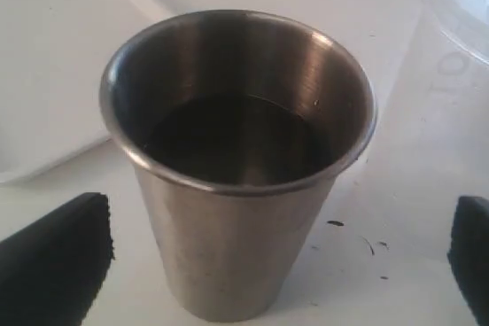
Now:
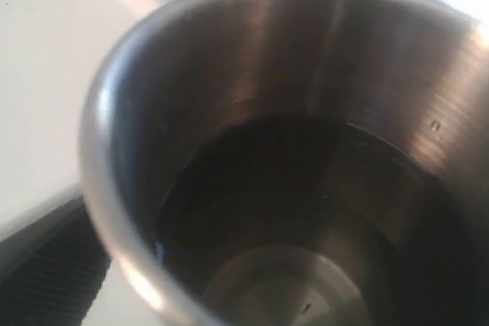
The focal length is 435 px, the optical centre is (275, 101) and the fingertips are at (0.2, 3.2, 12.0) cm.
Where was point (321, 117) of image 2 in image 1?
[239, 93]
